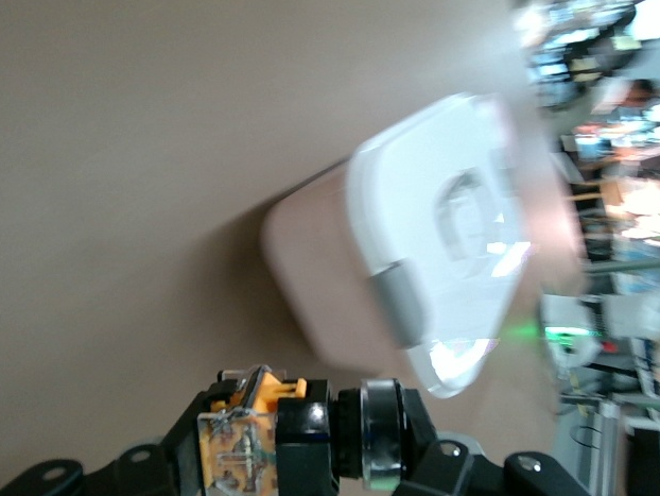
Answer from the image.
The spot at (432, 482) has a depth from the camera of 9.3 centimetres.
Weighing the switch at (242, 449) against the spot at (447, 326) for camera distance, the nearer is the switch at (242, 449).
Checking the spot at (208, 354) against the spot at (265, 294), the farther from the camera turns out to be the spot at (265, 294).
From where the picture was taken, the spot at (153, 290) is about 32.7 centimetres away.
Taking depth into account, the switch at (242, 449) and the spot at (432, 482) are 5.8 centimetres apart.
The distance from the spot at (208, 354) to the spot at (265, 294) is 8.3 centimetres.
